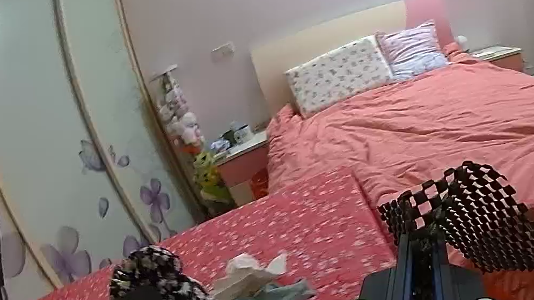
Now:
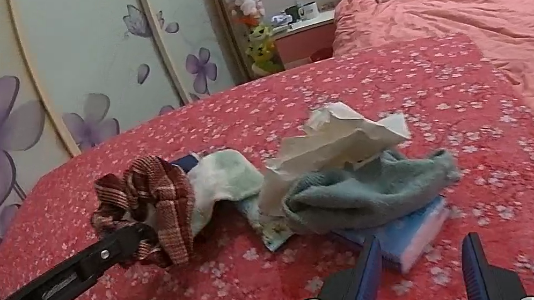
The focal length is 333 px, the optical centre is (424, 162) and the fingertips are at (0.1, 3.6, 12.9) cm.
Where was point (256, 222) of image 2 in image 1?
out of view
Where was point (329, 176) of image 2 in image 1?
out of view
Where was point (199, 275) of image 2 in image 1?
out of view
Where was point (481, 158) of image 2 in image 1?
[336, 275]
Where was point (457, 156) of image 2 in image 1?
[321, 277]
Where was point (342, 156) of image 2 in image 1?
[246, 289]
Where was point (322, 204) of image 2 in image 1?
out of view
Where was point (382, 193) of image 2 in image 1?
out of view
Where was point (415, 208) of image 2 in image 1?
out of view
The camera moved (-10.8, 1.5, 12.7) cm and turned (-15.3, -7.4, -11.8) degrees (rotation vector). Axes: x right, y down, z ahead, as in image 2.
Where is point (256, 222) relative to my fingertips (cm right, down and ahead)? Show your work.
Match in image 1: out of view, so can't triangulate
Depth by eye: about 21.2 cm
Right of the camera: about -11.9 cm
Down from the camera: about 4.3 cm
From the fingertips = (right, down, depth) - fingertips = (-11.9, 4.3, 21.2) - (0.1, 3.6, 12.9) = (-12.0, 0.7, 8.3) cm
Would the fingertips close on that exact spot? no
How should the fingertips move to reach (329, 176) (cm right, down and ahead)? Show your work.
Match in image 1: out of view, so can't triangulate
Depth by eye: about 19.7 cm
Right of the camera: about -5.8 cm
Down from the camera: about 0.8 cm
From the fingertips = (right, down, depth) - fingertips = (-5.8, 0.8, 19.7) - (0.1, 3.6, 12.9) = (-5.9, -2.8, 6.8) cm
Would the fingertips close on that exact spot? no
